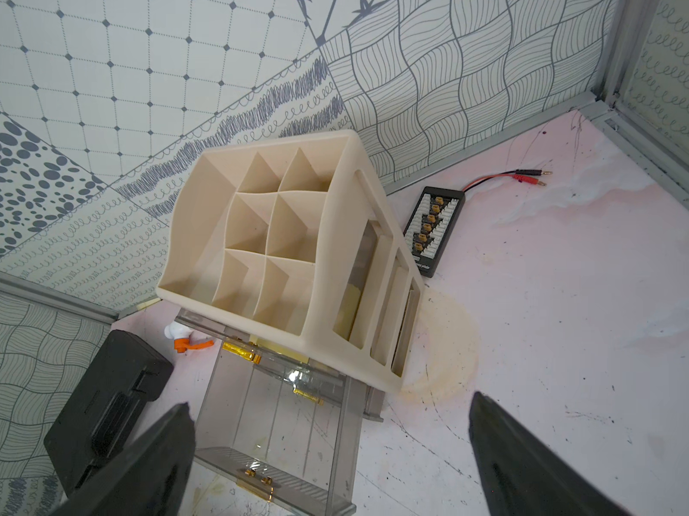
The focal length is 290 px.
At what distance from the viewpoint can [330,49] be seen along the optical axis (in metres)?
0.381

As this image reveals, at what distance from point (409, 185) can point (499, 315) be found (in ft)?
0.913

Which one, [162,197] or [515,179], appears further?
[162,197]

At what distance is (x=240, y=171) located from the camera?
316 mm

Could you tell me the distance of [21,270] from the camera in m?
0.590

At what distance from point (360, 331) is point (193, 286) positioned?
0.180m

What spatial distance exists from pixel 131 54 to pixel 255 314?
35.9 cm

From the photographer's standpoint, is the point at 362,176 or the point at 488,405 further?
the point at 362,176

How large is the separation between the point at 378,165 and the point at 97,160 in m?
0.470

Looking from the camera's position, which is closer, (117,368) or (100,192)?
(100,192)

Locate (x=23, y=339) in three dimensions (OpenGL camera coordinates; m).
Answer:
(-0.709, -0.168, -0.600)

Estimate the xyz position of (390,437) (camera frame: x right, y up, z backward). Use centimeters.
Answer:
(5.8, -21.5, -37.9)

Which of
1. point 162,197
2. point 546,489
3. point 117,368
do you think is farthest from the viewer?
point 117,368

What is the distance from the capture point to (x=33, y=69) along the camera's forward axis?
0.332 m

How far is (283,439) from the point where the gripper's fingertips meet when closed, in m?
0.400

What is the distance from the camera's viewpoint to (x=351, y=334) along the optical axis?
0.277m

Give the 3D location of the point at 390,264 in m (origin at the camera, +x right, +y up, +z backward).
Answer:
(0.047, -0.006, -0.305)

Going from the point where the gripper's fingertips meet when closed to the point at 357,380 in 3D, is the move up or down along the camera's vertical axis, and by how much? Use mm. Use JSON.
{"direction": "down", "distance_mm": 63}

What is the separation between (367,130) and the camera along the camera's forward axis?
0.484 m

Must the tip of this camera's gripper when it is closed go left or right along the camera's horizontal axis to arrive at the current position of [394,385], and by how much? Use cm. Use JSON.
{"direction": "right", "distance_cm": 6.5}

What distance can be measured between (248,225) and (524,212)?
1.293 ft

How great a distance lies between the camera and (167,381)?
571 mm

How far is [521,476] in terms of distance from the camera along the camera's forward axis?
0.075 m

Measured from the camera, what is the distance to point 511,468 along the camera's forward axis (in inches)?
3.08

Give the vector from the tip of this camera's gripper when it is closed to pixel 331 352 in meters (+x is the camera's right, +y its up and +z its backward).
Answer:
(-0.005, -0.017, -0.123)

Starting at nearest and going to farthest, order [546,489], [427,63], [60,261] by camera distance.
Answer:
[546,489], [427,63], [60,261]

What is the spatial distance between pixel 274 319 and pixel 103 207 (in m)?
0.489
